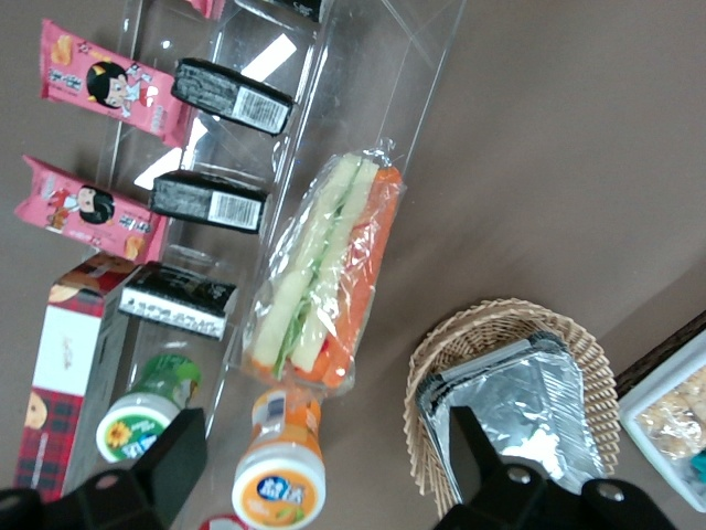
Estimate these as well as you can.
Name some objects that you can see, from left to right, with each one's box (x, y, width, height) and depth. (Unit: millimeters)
- pink snack packet: [14, 156, 154, 108], 347 mm
- red plaid box: [14, 253, 121, 248], 334 mm
- pink snack packet: [40, 19, 149, 128], 318 mm
- clear plastic organizer: [97, 0, 369, 528], 402 mm
- small black box: [119, 262, 118, 78], 298 mm
- small black box: [149, 170, 119, 63], 279 mm
- small black box: [171, 59, 122, 77], 261 mm
- orange bottle: [232, 390, 93, 140], 244 mm
- vegetable stick pack: [243, 151, 162, 243], 207 mm
- wicker basket: [404, 299, 216, 218], 474 mm
- silver foil packet: [417, 332, 189, 170], 456 mm
- white plastic tray: [619, 331, 87, 181], 522 mm

